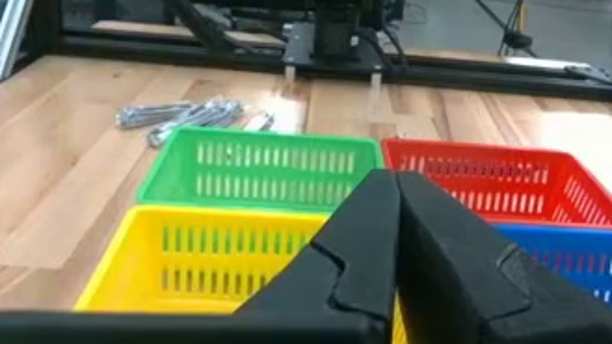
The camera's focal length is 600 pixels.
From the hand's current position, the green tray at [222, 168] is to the left.
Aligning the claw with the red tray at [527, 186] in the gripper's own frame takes 0.130m to the right and 0.180m down.
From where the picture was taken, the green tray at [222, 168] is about 0.451m away.
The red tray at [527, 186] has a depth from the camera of 0.470m.
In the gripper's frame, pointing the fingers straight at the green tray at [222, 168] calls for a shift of 0.104m to the left and 0.158m down.
